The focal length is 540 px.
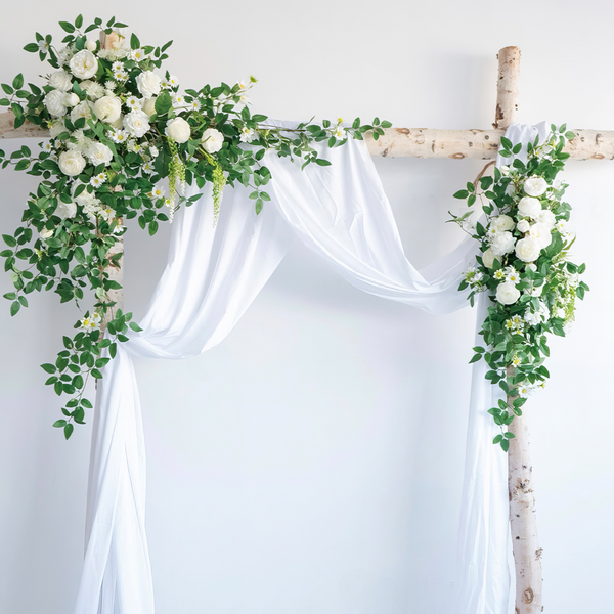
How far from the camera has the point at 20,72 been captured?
1868 mm

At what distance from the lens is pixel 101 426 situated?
1.64 m

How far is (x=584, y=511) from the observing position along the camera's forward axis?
6.66ft

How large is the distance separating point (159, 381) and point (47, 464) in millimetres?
484

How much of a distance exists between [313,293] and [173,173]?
0.68 meters

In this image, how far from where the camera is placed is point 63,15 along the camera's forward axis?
1878mm

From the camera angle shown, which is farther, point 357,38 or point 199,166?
point 357,38

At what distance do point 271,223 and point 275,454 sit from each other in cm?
83

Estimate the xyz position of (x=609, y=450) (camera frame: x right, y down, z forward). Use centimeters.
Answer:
(114, 54, 204)

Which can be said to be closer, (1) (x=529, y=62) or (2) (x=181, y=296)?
(2) (x=181, y=296)

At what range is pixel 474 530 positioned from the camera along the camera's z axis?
1.73 m

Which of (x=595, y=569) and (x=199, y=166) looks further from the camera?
(x=595, y=569)

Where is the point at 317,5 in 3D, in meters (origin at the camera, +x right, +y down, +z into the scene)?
(0.04, -1.08, 1.95)

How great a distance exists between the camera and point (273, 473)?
1.96m

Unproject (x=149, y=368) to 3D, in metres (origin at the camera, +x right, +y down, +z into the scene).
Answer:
(-0.56, 0.22, 1.94)

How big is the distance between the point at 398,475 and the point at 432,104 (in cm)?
136

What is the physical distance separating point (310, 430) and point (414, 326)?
0.54 metres

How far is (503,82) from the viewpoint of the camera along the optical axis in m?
1.85

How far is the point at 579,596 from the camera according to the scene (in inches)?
79.7

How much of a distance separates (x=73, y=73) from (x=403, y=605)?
205 cm

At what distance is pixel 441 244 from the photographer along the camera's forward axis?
199 centimetres
